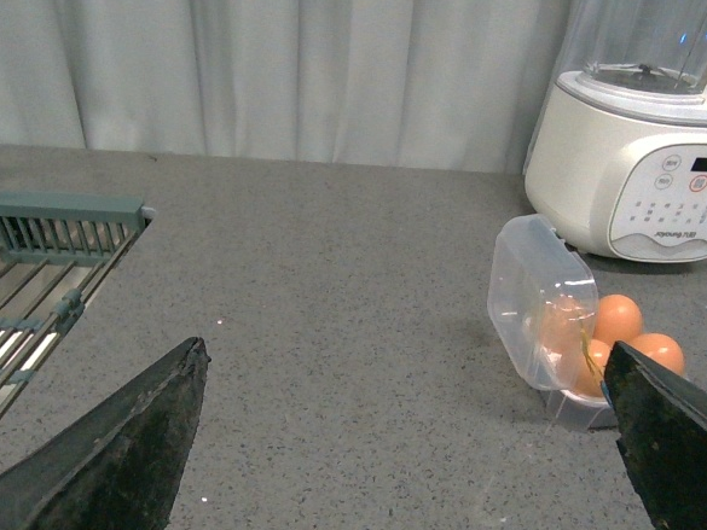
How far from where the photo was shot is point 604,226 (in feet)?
1.63

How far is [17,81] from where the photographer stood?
69.4 cm

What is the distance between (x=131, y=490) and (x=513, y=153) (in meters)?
0.75

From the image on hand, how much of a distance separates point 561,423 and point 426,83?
1.658 feet

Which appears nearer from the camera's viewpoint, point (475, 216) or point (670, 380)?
point (670, 380)

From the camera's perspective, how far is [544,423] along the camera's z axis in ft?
1.15

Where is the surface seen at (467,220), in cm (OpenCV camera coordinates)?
(14.6, -5.8, 62.0)

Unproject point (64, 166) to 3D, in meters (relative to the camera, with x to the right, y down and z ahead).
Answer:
(-0.418, -0.144, 0.697)

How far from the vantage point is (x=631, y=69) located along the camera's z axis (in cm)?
53.4

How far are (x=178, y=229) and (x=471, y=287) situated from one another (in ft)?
1.10

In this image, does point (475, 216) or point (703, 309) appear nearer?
point (703, 309)

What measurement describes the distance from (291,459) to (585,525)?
0.610 ft

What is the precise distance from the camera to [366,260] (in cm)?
52.5

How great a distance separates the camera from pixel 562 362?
0.32m

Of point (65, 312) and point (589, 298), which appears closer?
point (589, 298)

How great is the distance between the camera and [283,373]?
1.244ft

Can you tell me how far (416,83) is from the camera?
686 millimetres

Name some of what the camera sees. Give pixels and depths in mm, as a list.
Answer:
- metal drying rack [32,284]: 584 mm
- box [583,402]: 330 mm
